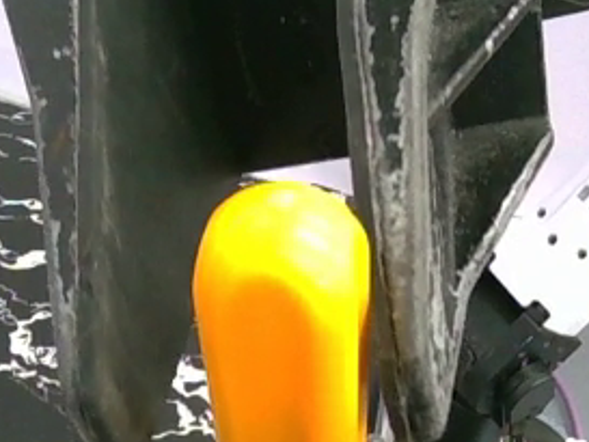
Question: What distance is there between the surface at [439, 305] and the surface at [238, 430] in m? Digits only.
Answer: 0.03

Question: What distance is there between the surface at [186, 365] and the surface at [59, 33] in m? Digits only.
Answer: 0.49

Question: What distance is there between the surface at [467, 326] and the surface at [423, 186] in m? Digits only.
Answer: 0.40

Question: Please tell me whether the surface at [449, 432] or the surface at [59, 33] is farther from the camera.
Answer: surface at [449, 432]

